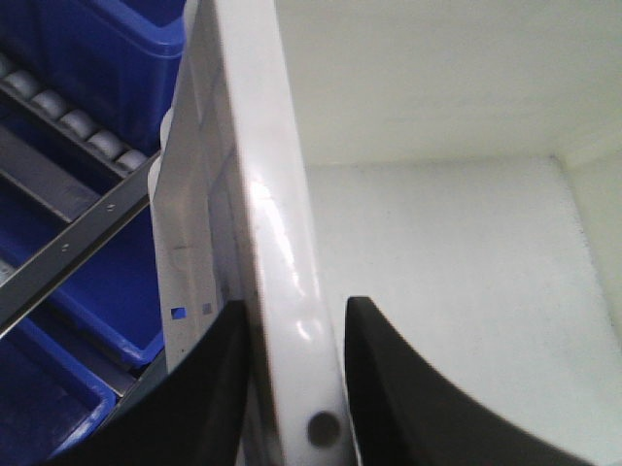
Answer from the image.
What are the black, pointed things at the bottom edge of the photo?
Gripper fingers
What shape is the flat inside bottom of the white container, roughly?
Rectangular
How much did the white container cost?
Can't tell from the photo
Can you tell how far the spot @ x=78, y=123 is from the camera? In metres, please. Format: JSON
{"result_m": 0.493}
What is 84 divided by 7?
12
